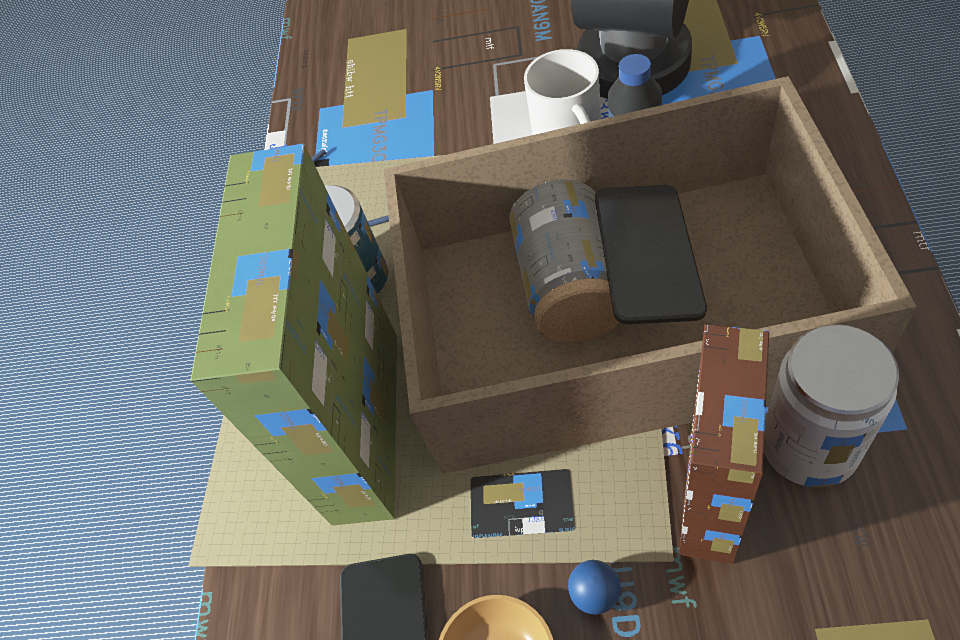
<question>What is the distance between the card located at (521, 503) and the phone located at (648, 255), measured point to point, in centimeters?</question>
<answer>23.9</answer>
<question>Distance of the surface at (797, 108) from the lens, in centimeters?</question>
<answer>70.6</answer>
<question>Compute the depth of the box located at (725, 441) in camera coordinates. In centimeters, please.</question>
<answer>48.5</answer>
